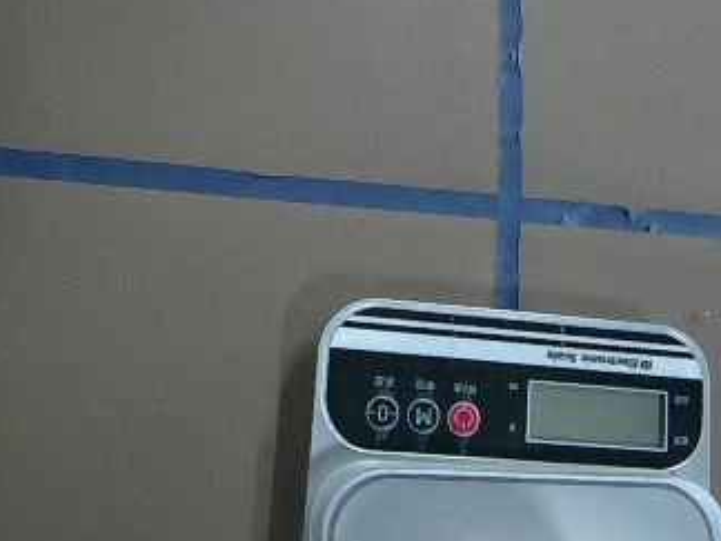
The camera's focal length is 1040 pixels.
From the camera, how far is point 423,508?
Close to 13.8 inches.
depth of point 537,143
Close to 15.9 inches.
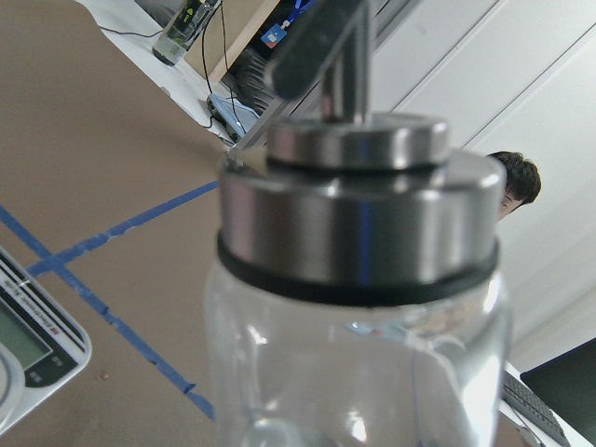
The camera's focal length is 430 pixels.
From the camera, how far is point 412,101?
Close to 93.2 inches.
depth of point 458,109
Close to 92.1 inches.
